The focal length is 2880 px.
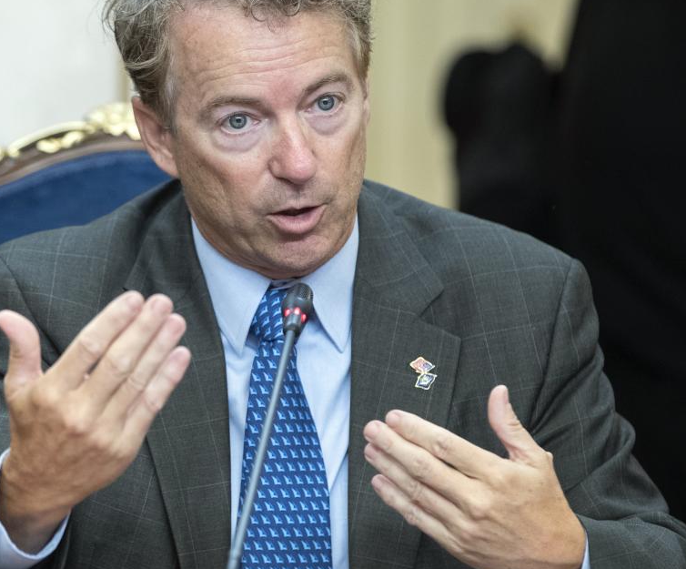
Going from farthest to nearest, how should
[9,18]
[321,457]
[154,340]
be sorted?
[9,18], [321,457], [154,340]

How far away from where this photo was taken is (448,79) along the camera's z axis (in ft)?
26.5

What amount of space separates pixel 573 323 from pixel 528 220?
9.32ft

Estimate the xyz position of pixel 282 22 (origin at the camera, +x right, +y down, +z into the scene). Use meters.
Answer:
(-0.09, -0.37, 4.07)

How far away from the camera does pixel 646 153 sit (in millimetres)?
5767

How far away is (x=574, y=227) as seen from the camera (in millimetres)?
6046

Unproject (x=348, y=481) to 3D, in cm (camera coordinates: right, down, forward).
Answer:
(1, 28, 406)

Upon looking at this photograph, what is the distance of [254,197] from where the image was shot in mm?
4097

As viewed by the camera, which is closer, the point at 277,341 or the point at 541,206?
the point at 277,341

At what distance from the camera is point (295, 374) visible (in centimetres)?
418

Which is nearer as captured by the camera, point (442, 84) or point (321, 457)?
point (321, 457)

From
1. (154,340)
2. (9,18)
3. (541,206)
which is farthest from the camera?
(541,206)

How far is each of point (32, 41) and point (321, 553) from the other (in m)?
2.23

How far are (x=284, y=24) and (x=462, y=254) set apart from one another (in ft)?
2.02

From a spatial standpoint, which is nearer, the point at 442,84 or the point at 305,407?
the point at 305,407

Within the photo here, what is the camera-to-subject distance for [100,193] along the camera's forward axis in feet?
17.0

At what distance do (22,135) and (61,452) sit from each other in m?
2.70

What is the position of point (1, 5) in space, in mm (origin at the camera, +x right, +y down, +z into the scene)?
(-694, -565, 5839)

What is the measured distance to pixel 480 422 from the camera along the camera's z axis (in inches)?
166

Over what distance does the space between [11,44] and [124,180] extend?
801 mm

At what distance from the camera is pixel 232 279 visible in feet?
14.3

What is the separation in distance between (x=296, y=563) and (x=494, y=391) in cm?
60

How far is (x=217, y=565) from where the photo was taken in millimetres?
4008
